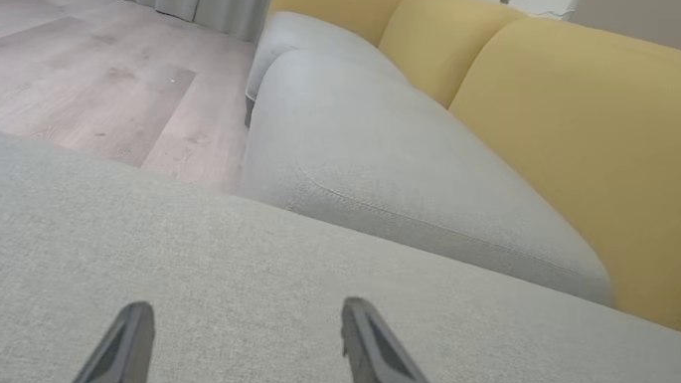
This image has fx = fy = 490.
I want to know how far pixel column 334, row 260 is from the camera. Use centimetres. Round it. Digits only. 41
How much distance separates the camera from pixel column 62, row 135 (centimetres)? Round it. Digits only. 124
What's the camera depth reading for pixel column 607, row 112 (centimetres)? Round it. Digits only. 108
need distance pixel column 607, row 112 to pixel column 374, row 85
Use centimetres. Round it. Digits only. 55
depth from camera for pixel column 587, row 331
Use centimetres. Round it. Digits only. 47
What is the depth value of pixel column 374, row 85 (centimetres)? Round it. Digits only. 139
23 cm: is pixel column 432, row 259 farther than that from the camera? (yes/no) Yes.
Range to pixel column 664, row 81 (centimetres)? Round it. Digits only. 101
